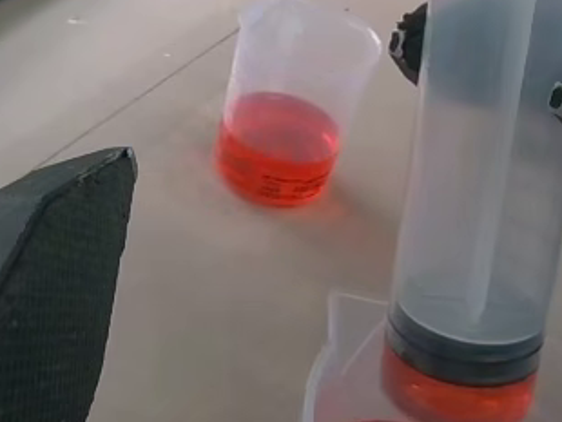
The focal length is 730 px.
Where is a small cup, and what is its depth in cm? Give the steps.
Position in the image: (307, 57)
Endpoints: (255, 202), (319, 8)
Span in pixels = sqrt((319 - 255)^2 + (202 - 8)^2) = 204 px
Actual span ≈ 11.2 cm
Depth = focal length * actual span / span in pixels = 730 * 11.2 / 204 = 40.1 cm
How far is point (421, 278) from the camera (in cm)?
16.5
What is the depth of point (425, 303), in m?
0.165
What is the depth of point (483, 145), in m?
0.147
